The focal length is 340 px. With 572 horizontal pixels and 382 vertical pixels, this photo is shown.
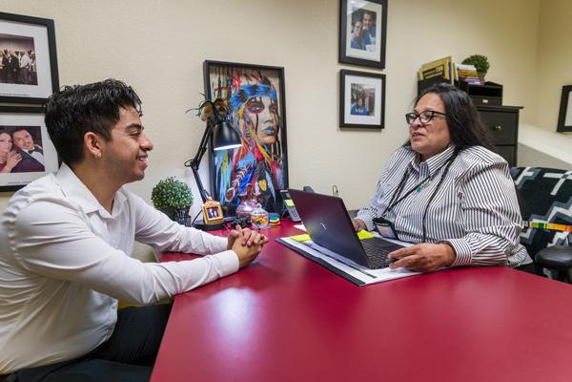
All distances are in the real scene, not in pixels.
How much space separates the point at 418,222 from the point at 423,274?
0.40 meters

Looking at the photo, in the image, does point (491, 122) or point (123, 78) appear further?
point (491, 122)

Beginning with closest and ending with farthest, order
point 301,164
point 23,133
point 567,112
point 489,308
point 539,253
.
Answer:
point 489,308 < point 539,253 < point 23,133 < point 301,164 < point 567,112

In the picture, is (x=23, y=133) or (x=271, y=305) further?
(x=23, y=133)

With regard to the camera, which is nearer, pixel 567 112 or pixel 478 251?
pixel 478 251

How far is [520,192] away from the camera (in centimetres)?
160

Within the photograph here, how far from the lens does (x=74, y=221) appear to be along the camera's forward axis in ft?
2.70

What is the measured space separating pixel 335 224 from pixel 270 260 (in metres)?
0.27

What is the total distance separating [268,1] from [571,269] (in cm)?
189

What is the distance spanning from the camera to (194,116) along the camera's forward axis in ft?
5.90

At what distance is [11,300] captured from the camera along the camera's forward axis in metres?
0.88

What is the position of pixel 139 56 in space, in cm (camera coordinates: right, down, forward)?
(-71, -65, 166)

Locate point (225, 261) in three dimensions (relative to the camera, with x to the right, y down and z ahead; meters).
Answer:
(-0.18, 0.21, 1.01)

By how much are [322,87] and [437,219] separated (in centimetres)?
117

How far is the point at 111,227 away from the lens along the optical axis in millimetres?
1061

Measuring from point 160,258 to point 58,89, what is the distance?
0.92 meters

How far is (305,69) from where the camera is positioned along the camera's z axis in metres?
2.05

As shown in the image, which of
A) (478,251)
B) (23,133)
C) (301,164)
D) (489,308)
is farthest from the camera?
(301,164)

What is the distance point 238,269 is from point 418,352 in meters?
0.59

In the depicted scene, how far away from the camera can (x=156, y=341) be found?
3.80ft

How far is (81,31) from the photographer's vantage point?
1.55 meters

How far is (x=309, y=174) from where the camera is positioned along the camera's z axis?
7.00 feet

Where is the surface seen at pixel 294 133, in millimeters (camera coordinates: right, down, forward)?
(49, -347, 2059)
